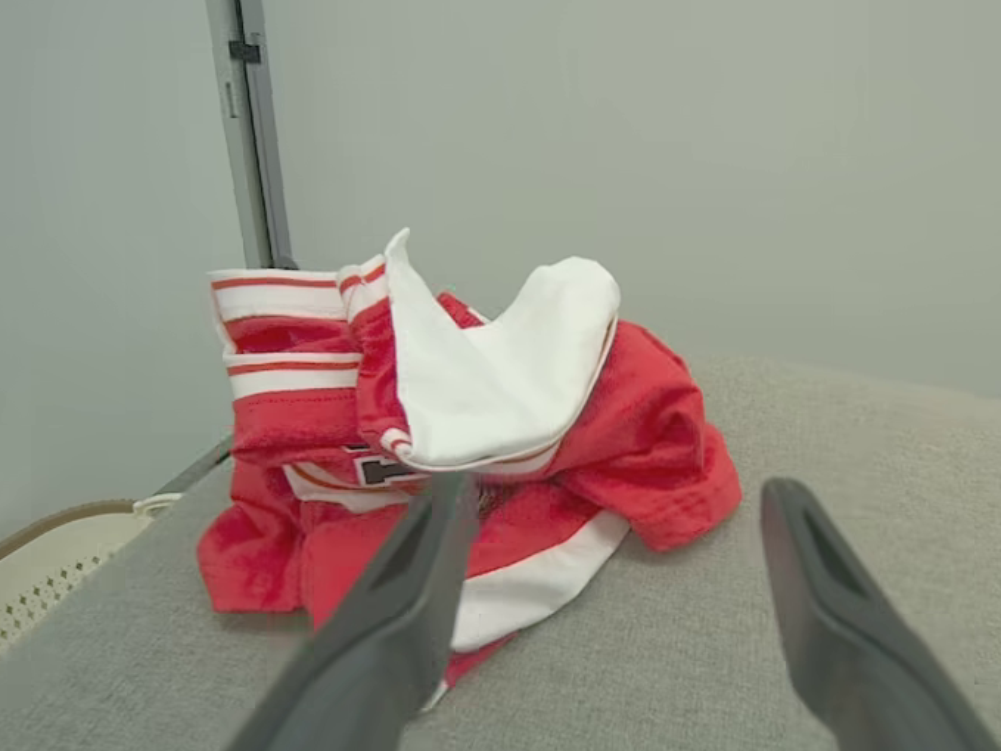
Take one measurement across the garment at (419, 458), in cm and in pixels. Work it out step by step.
True span ≈ 21.1 cm
Endpoints: (234, 449), (734, 474)
Span in pixels = √((734 - 234)² + (474 - 449)²) = 501 px
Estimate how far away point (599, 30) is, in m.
0.76
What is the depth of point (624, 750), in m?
0.24
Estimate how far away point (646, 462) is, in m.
0.31
